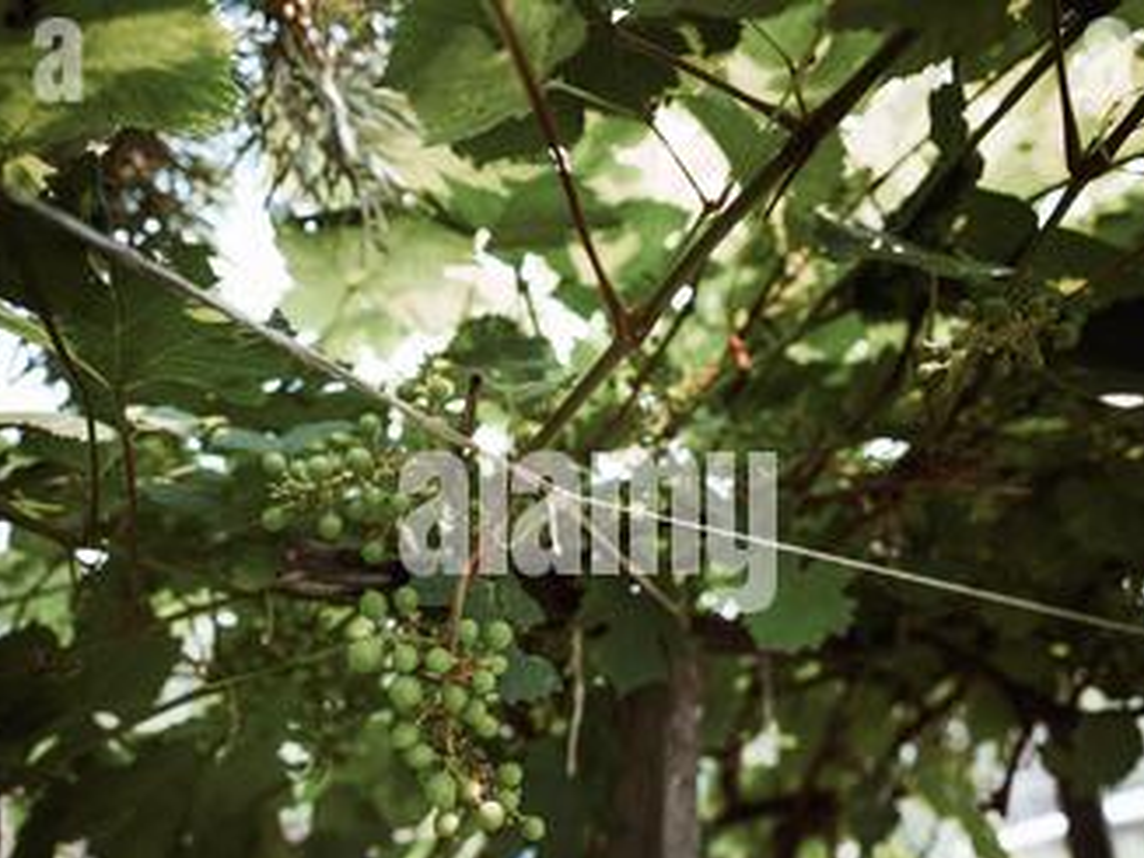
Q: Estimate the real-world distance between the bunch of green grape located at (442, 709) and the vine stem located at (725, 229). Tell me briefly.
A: Approximately 11.9 inches.
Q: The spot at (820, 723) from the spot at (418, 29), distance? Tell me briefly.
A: Approximately 42.8 inches.
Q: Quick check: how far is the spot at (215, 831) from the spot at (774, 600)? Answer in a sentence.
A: That's roughly 21.4 inches.
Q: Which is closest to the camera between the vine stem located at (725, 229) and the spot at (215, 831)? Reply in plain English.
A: The vine stem located at (725, 229), by the look of it.
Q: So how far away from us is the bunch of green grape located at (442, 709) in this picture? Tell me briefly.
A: About 28.3 inches.
